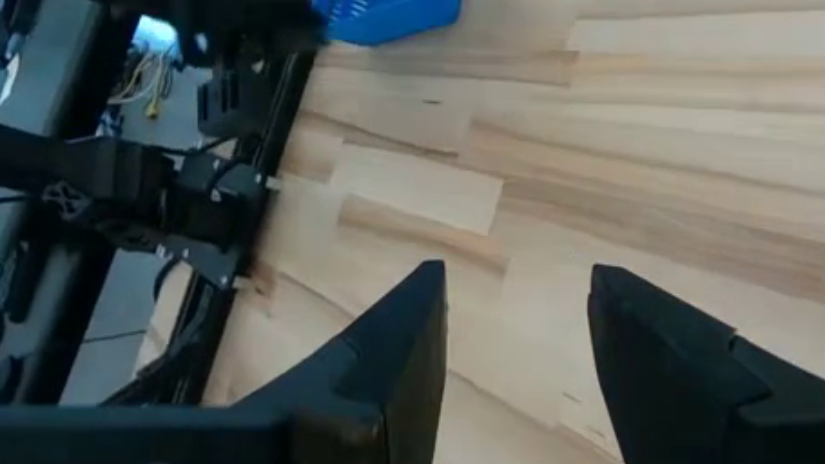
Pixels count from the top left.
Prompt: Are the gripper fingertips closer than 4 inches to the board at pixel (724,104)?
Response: No.

